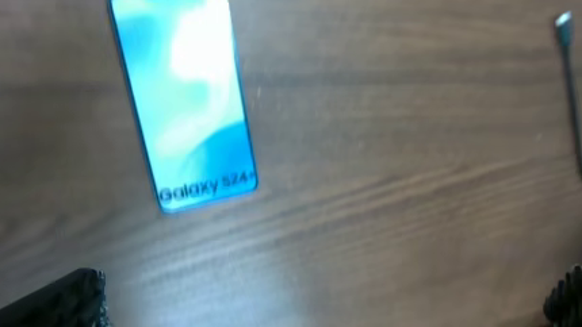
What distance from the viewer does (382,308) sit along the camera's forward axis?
0.418m

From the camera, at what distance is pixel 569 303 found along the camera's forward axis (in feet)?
0.285

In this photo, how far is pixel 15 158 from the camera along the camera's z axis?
0.980 feet

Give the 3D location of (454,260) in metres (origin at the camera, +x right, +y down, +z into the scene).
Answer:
(0.161, 0.095, 0.429)

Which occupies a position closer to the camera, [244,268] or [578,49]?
[244,268]

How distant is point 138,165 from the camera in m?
0.322

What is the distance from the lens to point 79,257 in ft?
1.075

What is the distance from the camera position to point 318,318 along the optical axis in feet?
1.313

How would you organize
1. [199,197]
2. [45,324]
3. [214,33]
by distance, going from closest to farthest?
[45,324]
[214,33]
[199,197]

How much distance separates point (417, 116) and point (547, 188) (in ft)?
0.599

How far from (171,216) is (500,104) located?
1.006ft

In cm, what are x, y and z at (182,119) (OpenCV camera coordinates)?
(-7.7, -3.2, 31.6)

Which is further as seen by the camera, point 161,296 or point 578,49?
point 578,49

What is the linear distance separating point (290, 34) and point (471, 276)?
304 millimetres

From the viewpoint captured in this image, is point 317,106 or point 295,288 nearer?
point 317,106

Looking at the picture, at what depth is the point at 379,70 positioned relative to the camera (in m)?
0.354

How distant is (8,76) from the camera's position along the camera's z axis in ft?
0.933

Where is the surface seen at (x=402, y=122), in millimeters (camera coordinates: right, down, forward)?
(96, -36, 373)

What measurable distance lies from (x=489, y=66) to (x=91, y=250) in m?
0.361

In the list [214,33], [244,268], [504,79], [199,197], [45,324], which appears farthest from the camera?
[504,79]

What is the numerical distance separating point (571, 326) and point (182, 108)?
27.4cm

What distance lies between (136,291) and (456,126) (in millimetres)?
301

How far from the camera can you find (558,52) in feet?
1.318
